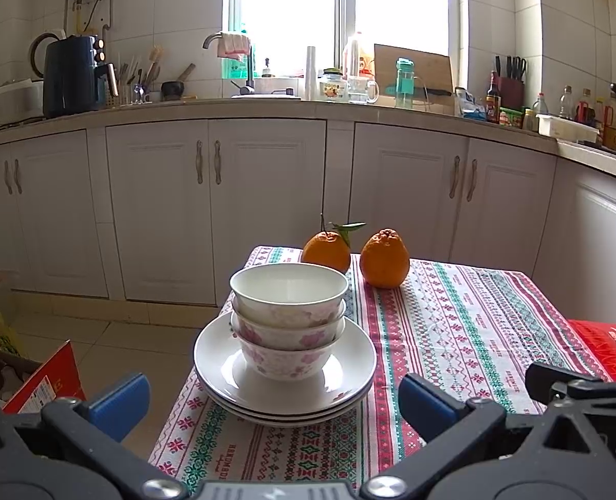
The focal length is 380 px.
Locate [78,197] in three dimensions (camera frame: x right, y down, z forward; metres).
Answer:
(-0.831, -0.211, 1.215)

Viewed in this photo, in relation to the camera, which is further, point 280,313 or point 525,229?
point 525,229

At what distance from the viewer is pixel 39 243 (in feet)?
4.21

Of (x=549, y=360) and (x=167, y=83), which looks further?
(x=167, y=83)

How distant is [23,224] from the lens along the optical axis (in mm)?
1250

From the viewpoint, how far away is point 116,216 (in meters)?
1.25

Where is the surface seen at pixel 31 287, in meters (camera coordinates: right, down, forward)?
(-1.213, 0.138, 1.362)

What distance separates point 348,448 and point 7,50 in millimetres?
2138

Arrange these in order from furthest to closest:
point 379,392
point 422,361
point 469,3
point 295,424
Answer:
point 469,3 > point 422,361 > point 379,392 > point 295,424

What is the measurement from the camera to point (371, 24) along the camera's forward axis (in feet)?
5.00

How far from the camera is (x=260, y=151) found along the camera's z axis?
1170mm

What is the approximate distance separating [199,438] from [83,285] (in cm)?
132.9

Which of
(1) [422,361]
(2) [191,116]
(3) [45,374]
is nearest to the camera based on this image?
(1) [422,361]

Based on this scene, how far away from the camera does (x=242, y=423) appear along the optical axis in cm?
32.7

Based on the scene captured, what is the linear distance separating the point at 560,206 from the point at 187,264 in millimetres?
1350

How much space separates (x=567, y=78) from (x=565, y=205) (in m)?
0.62

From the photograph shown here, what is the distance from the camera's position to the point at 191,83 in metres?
1.51

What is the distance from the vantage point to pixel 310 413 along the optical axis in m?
0.30

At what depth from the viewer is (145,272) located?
1.33 m

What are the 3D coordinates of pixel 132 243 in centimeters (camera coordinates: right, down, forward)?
(-63.3, -3.4, 128.7)

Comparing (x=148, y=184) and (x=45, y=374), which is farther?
(x=148, y=184)

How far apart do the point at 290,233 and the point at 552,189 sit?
976 mm

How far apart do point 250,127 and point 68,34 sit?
118.7cm
